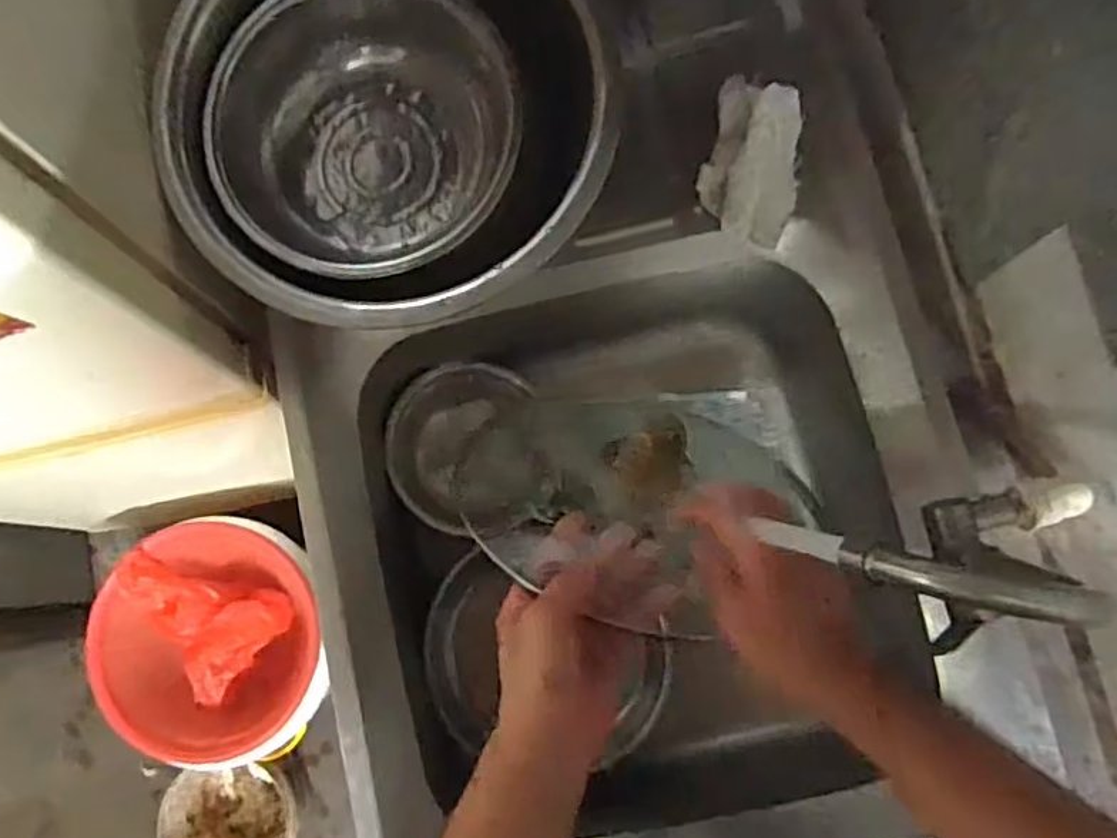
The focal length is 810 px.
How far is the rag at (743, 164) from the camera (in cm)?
61.5
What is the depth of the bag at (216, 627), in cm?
110.1
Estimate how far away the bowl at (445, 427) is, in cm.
76.5
